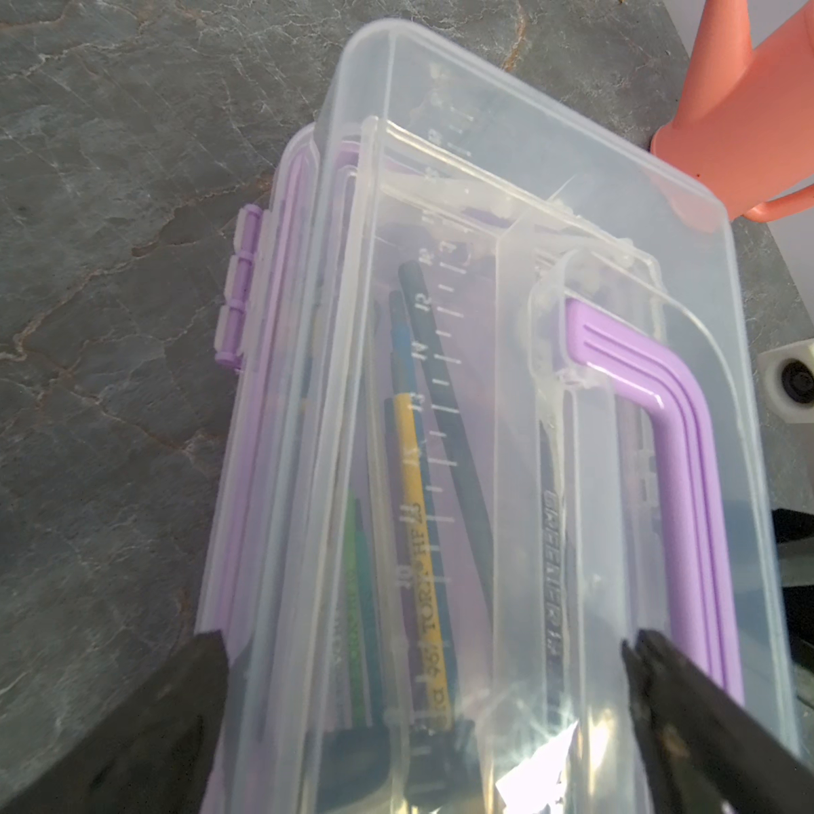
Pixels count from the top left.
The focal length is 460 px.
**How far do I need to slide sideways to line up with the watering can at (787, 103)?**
Should be 24.2 centimetres right.

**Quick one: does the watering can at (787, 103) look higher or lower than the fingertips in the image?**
The watering can at (787, 103) is higher in the image.

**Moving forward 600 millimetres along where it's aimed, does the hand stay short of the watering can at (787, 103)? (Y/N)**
N.

